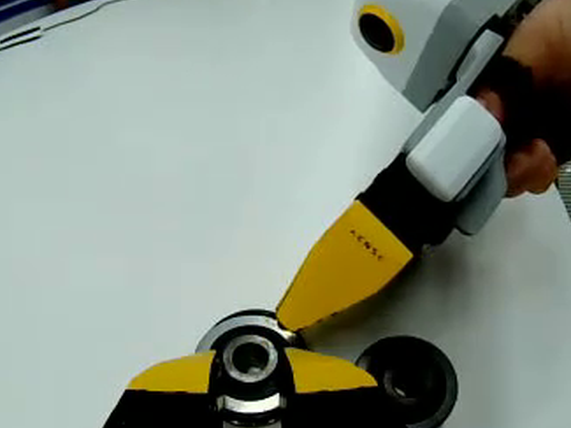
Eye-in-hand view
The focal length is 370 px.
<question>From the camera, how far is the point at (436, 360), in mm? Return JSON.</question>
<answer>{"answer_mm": 126}</answer>
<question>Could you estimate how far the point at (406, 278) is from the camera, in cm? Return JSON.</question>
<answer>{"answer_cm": 18.0}</answer>
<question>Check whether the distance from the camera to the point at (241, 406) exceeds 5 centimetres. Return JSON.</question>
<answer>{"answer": true}</answer>
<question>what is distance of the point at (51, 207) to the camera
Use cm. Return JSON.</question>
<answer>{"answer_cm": 21.1}</answer>
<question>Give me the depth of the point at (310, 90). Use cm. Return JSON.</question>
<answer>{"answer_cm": 34.8}</answer>
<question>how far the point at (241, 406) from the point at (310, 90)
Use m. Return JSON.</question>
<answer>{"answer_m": 0.301}</answer>
